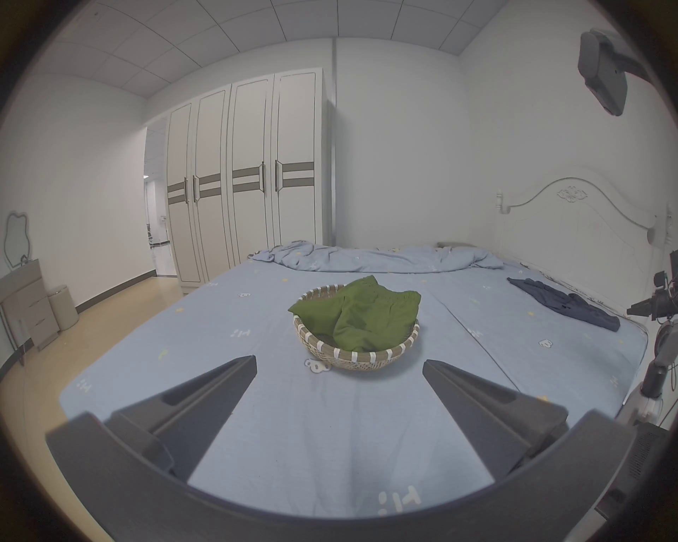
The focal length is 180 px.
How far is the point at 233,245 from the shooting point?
146.8 centimetres

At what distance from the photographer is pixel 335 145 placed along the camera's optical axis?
1.64 meters

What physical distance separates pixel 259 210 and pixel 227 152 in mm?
600

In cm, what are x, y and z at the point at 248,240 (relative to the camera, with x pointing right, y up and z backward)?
(-78.0, 26.3, -145.0)

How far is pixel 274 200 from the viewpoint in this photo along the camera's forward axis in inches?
52.72

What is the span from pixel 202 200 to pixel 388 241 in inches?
74.38

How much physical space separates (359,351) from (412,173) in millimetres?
1977

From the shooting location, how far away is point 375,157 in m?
1.67

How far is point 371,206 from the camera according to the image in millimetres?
1830

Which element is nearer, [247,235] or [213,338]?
[213,338]

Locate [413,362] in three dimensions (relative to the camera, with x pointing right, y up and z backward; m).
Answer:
(0.152, -0.189, -0.333)

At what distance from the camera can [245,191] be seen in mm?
1317

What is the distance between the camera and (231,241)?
145.7 centimetres

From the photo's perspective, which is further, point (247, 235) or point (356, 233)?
point (356, 233)

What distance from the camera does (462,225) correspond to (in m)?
1.84

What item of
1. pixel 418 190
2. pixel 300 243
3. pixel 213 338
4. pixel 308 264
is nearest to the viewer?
pixel 213 338

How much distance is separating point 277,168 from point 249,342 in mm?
1329

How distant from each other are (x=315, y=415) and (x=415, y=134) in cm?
229.1

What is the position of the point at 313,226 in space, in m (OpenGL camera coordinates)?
(-0.206, 0.346, -1.401)

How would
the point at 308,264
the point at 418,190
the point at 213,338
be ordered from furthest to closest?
the point at 418,190
the point at 308,264
the point at 213,338

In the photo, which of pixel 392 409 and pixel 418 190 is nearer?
pixel 392 409

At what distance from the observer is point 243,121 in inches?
44.50

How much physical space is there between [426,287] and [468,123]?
2209 millimetres
